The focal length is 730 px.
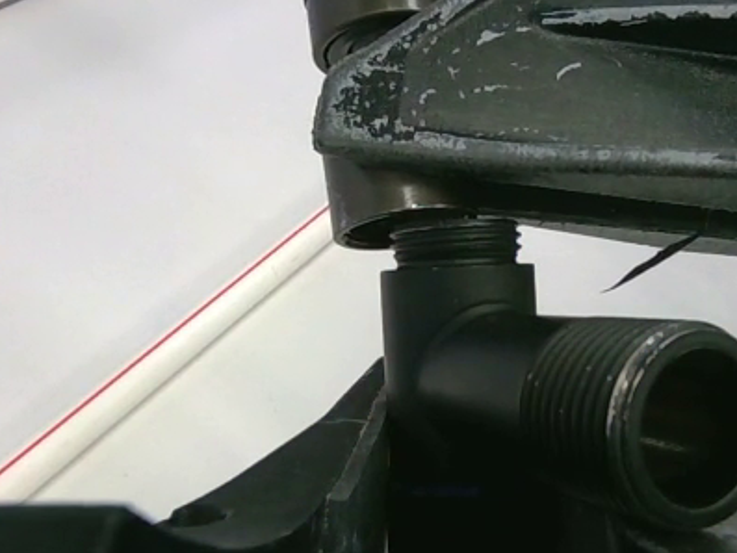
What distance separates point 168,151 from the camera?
577mm

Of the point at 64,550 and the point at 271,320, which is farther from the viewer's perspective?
the point at 271,320

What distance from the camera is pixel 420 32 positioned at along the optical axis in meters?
0.105

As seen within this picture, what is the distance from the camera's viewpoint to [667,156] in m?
0.092

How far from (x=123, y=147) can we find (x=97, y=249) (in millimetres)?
100

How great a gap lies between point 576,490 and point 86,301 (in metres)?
0.465

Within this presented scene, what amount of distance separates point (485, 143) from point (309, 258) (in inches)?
16.35

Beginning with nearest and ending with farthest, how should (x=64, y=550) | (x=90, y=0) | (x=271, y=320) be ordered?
(x=64, y=550), (x=271, y=320), (x=90, y=0)

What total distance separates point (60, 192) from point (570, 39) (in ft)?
1.668

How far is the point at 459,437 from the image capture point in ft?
0.314

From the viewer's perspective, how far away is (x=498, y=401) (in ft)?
0.267

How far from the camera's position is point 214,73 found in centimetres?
63.7

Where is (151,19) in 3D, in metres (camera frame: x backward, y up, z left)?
(-0.676, 0.228, 0.191)

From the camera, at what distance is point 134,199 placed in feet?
1.792

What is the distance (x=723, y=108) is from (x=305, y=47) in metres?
0.606

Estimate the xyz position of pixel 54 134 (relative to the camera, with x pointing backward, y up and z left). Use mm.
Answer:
(-582, 107, 234)

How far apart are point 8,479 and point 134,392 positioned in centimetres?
7.5

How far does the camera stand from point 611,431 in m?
0.063

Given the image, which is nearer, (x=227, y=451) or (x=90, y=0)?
(x=227, y=451)

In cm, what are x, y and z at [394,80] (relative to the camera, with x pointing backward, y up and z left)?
(-10.4, 2.8, -0.4)

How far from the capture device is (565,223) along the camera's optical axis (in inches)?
4.48

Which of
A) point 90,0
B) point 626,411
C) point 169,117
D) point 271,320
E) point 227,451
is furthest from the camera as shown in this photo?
point 90,0

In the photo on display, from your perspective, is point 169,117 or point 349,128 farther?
point 169,117
